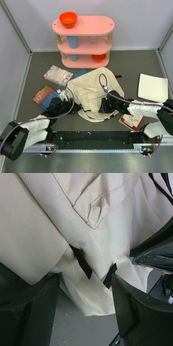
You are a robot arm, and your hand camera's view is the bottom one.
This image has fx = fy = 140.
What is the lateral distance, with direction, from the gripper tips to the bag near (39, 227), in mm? left 41 mm
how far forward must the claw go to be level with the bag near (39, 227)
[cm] 2.1 cm
